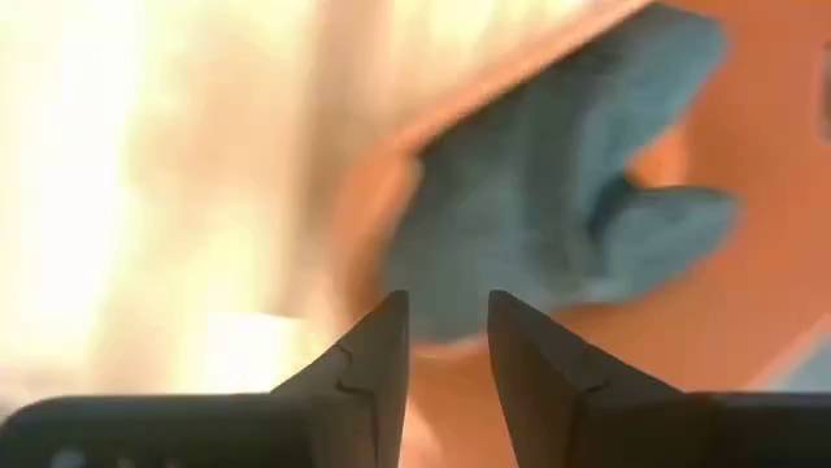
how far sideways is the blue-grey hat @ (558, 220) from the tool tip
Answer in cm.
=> 6.1 cm to the right, approximately.
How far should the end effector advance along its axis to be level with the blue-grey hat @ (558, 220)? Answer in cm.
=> Approximately 10.1 cm.
